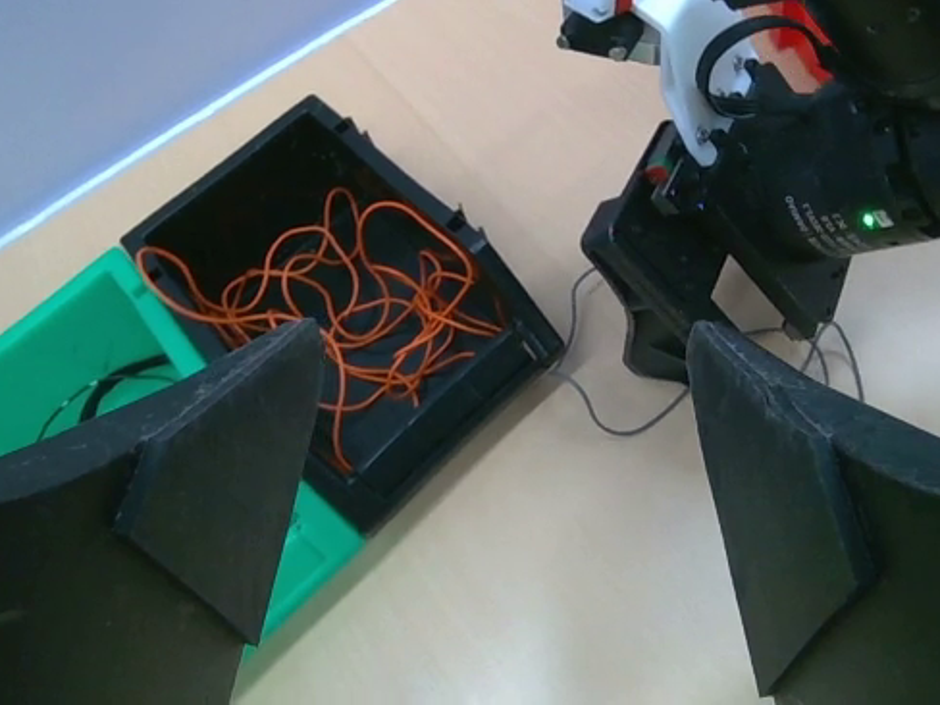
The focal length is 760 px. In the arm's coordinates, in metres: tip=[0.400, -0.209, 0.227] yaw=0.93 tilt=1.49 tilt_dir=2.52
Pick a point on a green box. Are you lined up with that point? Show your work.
Green box: pixel (106, 320)
Where the gripper would land if it went straight down: (615, 565)
Error right in the picture ≈ -0.236 m
Error up in the picture ≈ 0.109 m
Picture right, in the arm's axes = (cos(yaw), sin(yaw)) = (cos(0.93), sin(0.93)) = (0.598, 0.802)
Picture up, in the arm's axes = (-sin(yaw), cos(yaw)) = (-0.802, 0.598)
Move = error right * picture right + error up * picture up = -0.236 * (0.598, 0.802) + 0.109 * (-0.802, 0.598) = (-0.229, -0.124) m
New position = tip + move = (0.400, -0.209) + (-0.229, -0.124) = (0.171, -0.333) m
Distance to move = sqrt((-0.229)^2 + (-0.124)^2) = 0.260 m
Lined up (within 0.02 m)? 0.260 >= 0.02, so no
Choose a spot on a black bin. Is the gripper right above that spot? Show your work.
Black bin: pixel (268, 189)
Where the gripper would land if it went straight down: (615, 565)
Error right in the picture ≈ -0.162 m
Error up in the picture ≈ 0.177 m
Picture right, in the arm's axes = (cos(yaw), sin(yaw)) = (cos(0.93), sin(0.93)) = (0.598, 0.802)
Picture up, in the arm's axes = (-sin(yaw), cos(yaw)) = (-0.802, 0.598)
Move = error right * picture right + error up * picture up = -0.162 * (0.598, 0.802) + 0.177 * (-0.802, 0.598) = (-0.239, -0.024) m
New position = tip + move = (0.400, -0.209) + (-0.239, -0.024) = (0.161, -0.233) m
Distance to move = sqrt((-0.239)^2 + (-0.024)^2) = 0.240 m
Lined up (within 0.02 m)? 0.240 >= 0.02, so no
